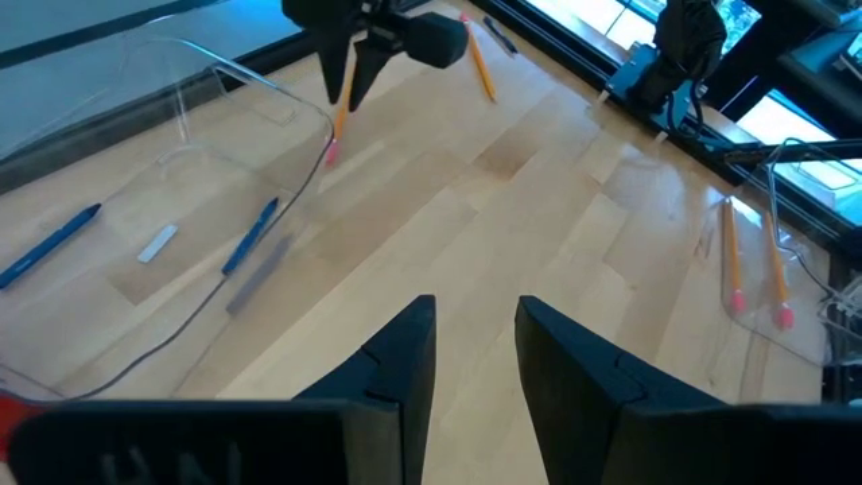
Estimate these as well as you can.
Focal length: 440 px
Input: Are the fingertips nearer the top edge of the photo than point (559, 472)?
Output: Yes.
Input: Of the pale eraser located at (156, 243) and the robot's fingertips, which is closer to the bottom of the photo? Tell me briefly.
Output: The robot's fingertips are closer to the bottom edge than the pale eraser located at (156, 243).
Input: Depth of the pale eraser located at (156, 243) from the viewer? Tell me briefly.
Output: Estimated at 35.8 centimetres.
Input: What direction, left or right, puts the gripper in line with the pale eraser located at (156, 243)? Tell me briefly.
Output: Left, judging by the image.
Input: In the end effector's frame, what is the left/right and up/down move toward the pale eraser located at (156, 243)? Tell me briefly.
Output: Shift 24.1 centimetres to the left and 6.4 centimetres down.
